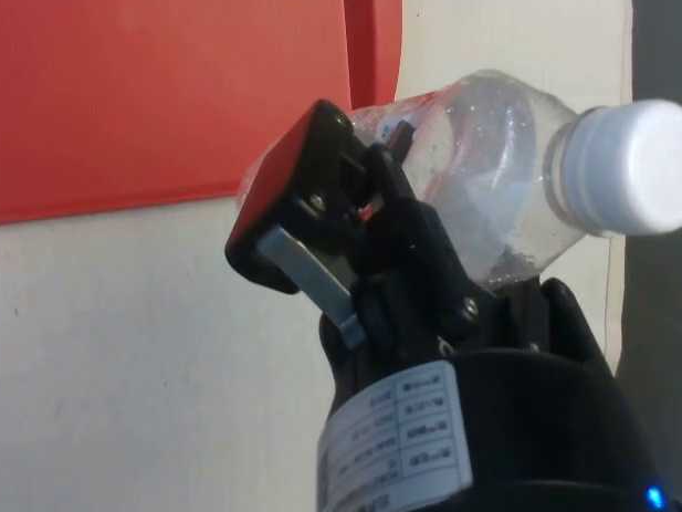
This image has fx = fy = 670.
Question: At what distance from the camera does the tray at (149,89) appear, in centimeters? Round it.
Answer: 49

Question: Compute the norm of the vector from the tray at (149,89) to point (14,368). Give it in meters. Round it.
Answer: 0.23

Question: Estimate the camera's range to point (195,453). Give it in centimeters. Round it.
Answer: 56

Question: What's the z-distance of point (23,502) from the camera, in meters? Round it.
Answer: 0.53

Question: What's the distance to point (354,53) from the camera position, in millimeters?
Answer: 519

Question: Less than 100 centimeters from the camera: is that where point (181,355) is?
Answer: Yes.

